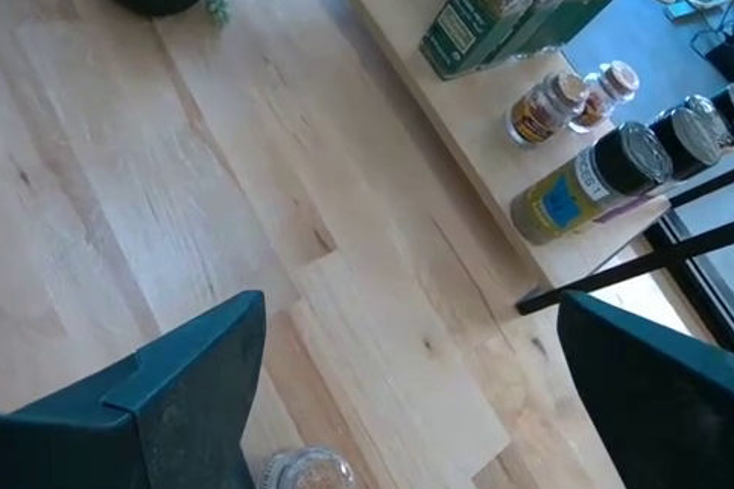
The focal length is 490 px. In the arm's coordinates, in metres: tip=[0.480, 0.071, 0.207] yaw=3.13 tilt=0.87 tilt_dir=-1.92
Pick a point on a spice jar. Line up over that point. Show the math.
Spice jar: pixel (549, 105)
Going straight down, the gripper lands at: (249, 402)
Offset right in the image ≈ 0.193 m
Offset up in the image ≈ 0.219 m
Image right, in the arm's axes = (cos(yaw), sin(yaw)) = (cos(3.13), sin(3.13)) = (-1.000, 0.012)
Image up, in the arm's axes = (-sin(yaw), cos(yaw)) = (-0.012, -1.000)
Move = offset right × image right + offset up × image up = 0.193 × (-1.000, 0.012) + 0.219 × (-0.012, -1.000) = (-0.196, -0.217) m
New position = tip + move = (0.480, 0.071) + (-0.196, -0.217) = (0.284, -0.146) m
Distance to move = √((-0.196)² + (-0.217)²) = 0.292 m
Already lined up (within 0.02 m)? 0.292 ≥ 0.02, so no
